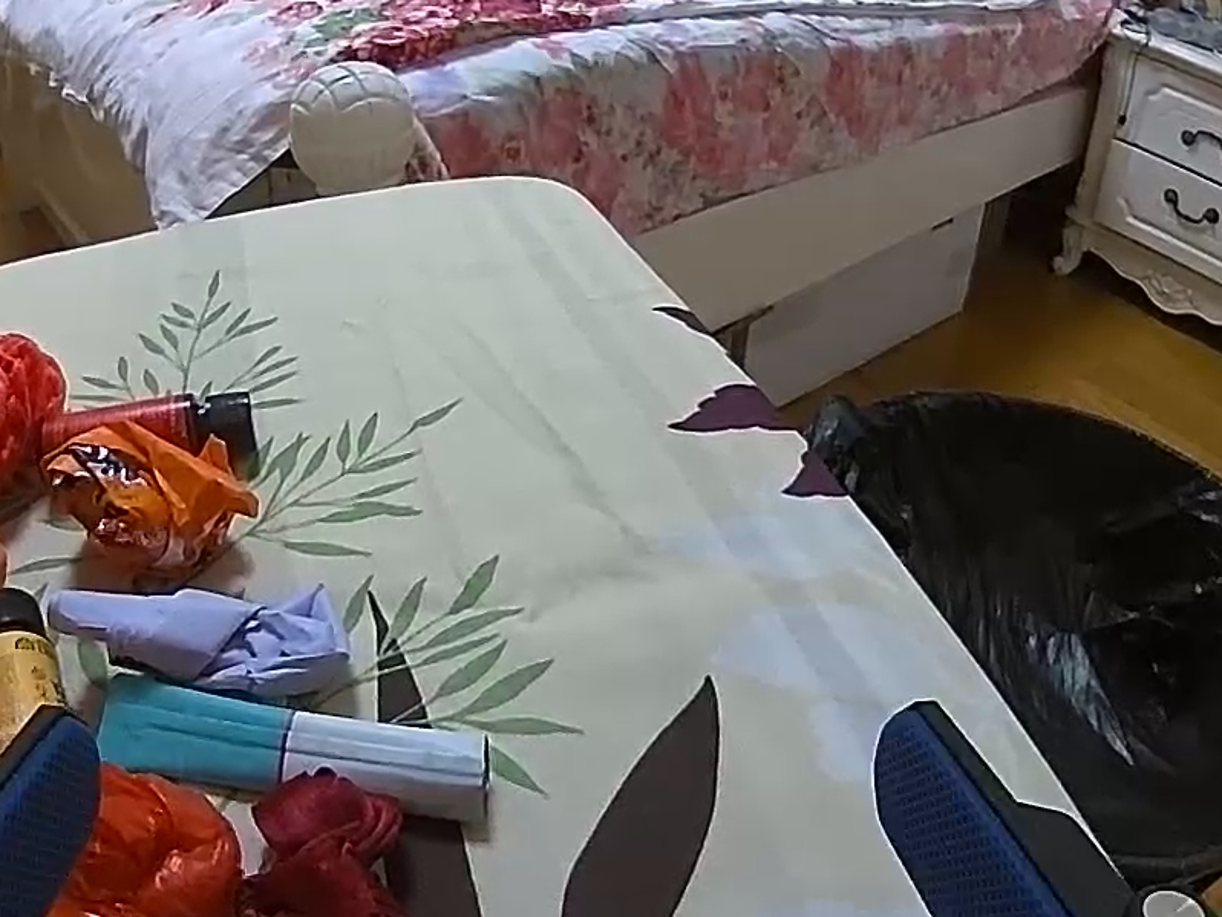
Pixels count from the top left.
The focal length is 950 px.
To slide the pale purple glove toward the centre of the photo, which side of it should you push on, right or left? left
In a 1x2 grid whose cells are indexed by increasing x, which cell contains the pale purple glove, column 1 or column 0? column 0
